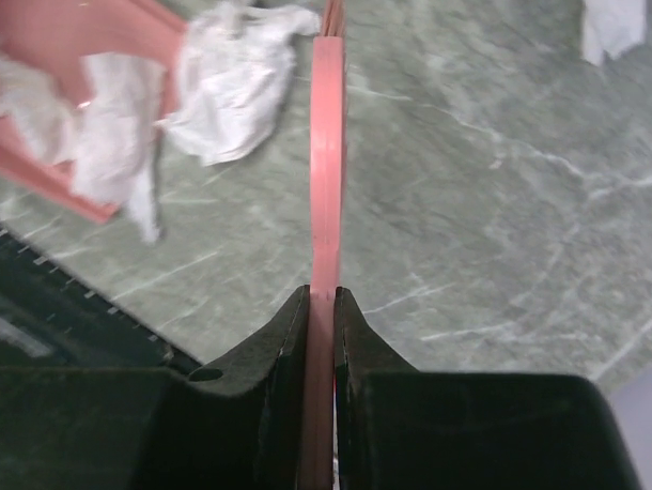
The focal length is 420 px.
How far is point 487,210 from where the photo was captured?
1.064ft

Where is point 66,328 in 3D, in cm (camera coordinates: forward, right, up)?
(33.1, -20.2, -6.6)

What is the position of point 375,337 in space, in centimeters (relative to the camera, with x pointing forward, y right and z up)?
(9.5, 1.1, -2.1)

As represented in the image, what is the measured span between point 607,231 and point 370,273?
0.656ft

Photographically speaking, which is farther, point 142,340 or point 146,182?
point 142,340

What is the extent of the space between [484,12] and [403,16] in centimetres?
5.6

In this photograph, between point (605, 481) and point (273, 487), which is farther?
point (273, 487)

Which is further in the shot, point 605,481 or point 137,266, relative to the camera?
point 137,266

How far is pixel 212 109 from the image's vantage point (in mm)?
278

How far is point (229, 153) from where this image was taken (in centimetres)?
29.1

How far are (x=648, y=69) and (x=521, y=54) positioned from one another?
0.099m

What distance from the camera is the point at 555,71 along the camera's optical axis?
0.959 ft

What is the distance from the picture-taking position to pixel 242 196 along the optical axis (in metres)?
0.309

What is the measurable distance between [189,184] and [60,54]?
0.367ft

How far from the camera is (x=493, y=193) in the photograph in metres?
0.320

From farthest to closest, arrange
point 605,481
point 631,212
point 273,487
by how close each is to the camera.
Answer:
point 631,212 → point 273,487 → point 605,481

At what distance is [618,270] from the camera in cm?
35.1

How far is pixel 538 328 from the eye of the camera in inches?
14.36

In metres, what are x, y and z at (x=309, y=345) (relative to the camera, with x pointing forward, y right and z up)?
(0.107, -0.004, -0.025)

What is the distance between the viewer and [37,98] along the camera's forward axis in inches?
10.98

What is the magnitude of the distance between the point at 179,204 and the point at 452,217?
0.206m

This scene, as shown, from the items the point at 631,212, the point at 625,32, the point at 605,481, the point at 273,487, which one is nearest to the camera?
the point at 605,481

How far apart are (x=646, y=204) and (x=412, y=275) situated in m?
0.200
